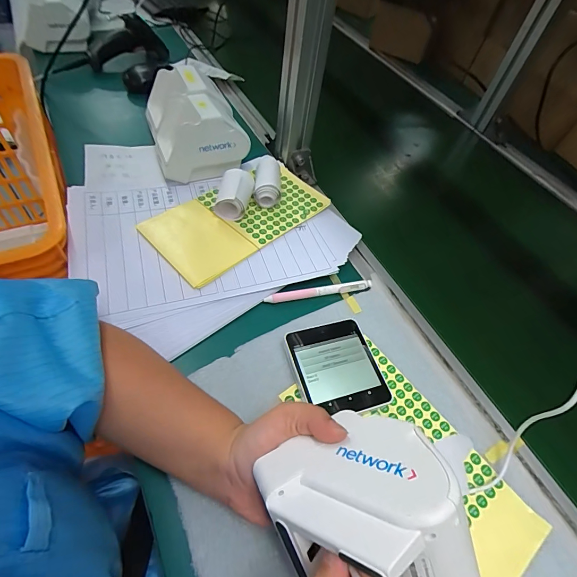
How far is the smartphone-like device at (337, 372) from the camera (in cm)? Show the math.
Opposite edges: (330, 323), (359, 411)
Physical size parallel to the image plane ≈ 9.5 cm
Size in pixels = √((359 − 330)² + (411 − 323)²) = 93 px
Focal length ≈ 350 px
Depth = focal length × physical size / size in pixels = 350 × 9.5 / 93 = 35.8 cm
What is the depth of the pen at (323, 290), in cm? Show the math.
Opposite edges: (263, 299), (372, 284)
Physical size parallel to the image plane ≈ 13.3 cm
Size in pixels = √((372 − 263)² + (299 − 284)²) = 110 px
Depth = focal length × physical size / size in pixels = 350 × 13.3 / 110 = 42.3 cm
